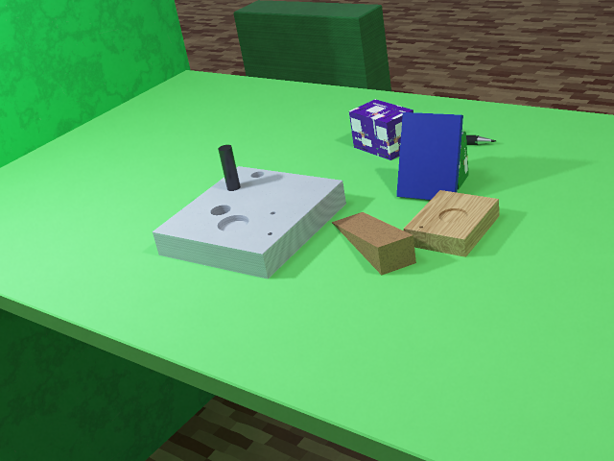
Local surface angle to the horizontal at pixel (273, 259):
90 degrees
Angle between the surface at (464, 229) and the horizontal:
1 degree
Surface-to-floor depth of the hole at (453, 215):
0.4 centimetres
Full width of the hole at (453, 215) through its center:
3.7 centimetres
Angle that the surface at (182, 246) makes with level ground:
90 degrees
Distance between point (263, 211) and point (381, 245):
20.2 centimetres
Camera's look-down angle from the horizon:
29 degrees
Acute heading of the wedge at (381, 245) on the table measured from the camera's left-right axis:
69 degrees
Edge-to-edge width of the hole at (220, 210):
2.9 centimetres
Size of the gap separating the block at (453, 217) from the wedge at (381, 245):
0.8 centimetres
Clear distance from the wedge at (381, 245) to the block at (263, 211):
0.6 centimetres
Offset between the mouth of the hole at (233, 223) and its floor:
0.9 centimetres
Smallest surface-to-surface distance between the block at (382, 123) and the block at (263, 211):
14.3 centimetres
